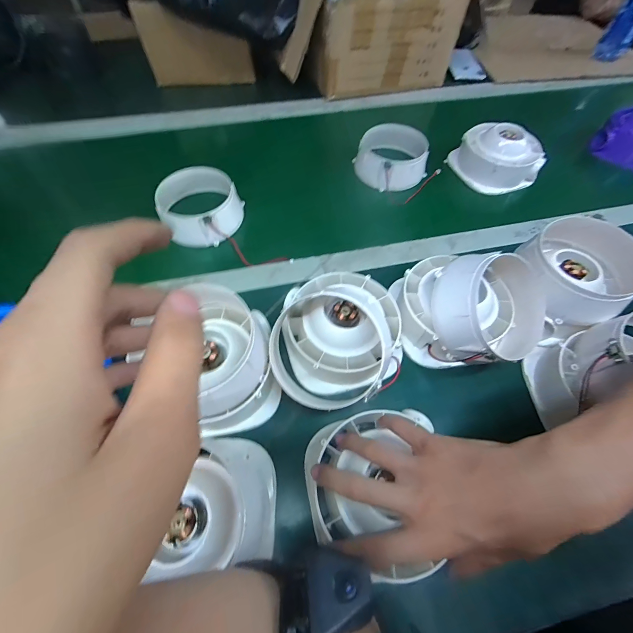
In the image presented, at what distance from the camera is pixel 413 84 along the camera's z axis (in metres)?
0.69

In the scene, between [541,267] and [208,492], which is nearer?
[208,492]

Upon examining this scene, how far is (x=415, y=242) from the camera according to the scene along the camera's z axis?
18.80 inches

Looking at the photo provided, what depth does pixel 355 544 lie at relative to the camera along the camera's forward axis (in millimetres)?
227

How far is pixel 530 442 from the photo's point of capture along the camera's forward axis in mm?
203

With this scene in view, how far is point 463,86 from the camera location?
73.7 cm

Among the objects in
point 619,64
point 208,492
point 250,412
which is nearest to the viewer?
point 208,492

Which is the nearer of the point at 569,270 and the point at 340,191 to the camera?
the point at 569,270

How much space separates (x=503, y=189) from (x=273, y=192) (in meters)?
0.52

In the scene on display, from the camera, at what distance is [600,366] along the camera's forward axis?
29.8 centimetres

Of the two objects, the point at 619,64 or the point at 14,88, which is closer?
the point at 14,88

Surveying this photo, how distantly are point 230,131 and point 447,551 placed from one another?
826 millimetres

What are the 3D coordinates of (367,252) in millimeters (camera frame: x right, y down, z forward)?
(77, -98, 468)

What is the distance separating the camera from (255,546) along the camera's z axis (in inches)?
10.68

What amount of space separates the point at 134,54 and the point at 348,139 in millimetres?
510

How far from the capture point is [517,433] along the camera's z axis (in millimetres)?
358

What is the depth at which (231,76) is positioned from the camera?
69.1 centimetres

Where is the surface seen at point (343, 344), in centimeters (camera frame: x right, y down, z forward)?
(2.9, 3.0, 32.9)

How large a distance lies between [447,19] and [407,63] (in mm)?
94

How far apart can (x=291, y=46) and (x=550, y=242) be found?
1.964ft

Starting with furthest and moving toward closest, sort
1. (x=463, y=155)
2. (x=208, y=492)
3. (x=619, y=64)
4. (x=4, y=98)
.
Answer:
(x=619, y=64)
(x=4, y=98)
(x=463, y=155)
(x=208, y=492)

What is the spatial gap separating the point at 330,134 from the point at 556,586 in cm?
85.8

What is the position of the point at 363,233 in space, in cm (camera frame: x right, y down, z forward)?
(12.2, -21.9, 81.1)
